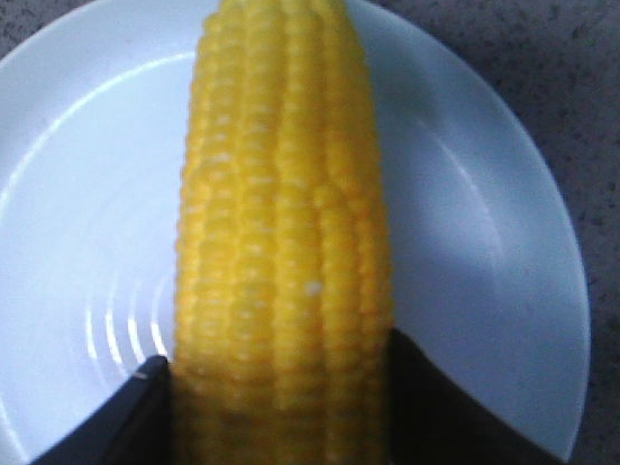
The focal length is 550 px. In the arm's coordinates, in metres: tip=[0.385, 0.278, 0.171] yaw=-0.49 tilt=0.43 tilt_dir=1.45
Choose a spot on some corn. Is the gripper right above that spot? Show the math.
Corn: pixel (283, 304)
Where the gripper would land: (288, 393)
Error right in the image ≈ 0.003 m
Error up in the image ≈ 0.020 m
Image right, in the arm's axes = (cos(yaw), sin(yaw)) = (cos(-0.49), sin(-0.49)) = (0.882, -0.471)
Image up, in the arm's axes = (-sin(yaw), cos(yaw)) = (0.471, 0.882)
Move = error right × image right + error up × image up = 0.003 × (0.882, -0.471) + 0.020 × (0.471, 0.882) = (0.012, 0.016) m
Goal = tip + move = (0.385, 0.278) + (0.012, 0.016) = (0.397, 0.294) m
Distance to move = √(0.012² + 0.016²) = 0.02000 m
Lined up (within 0.02 m)? 0.02000 ≥ 0.02, so no
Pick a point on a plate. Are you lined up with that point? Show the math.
Plate: pixel (48, 187)
Where the gripper would land: (288, 393)
Error right in the image ≈ -0.077 m
Error up in the image ≈ 0.052 m
Image right, in the arm's axes = (cos(yaw), sin(yaw)) = (cos(-0.49), sin(-0.49)) = (0.882, -0.471)
Image up, in the arm's axes = (-sin(yaw), cos(yaw)) = (0.471, 0.882)
Move = error right × image right + error up × image up = -0.077 × (0.882, -0.471) + 0.052 × (0.471, 0.882) = (-0.043, 0.082) m
Goal = tip + move = (0.385, 0.278) + (-0.043, 0.082) = (0.342, 0.360) m
Distance to move = √((-0.043)² + 0.082²) = 0.093 m
Lined up (within 0.02 m)? 0.093 ≥ 0.02, so no
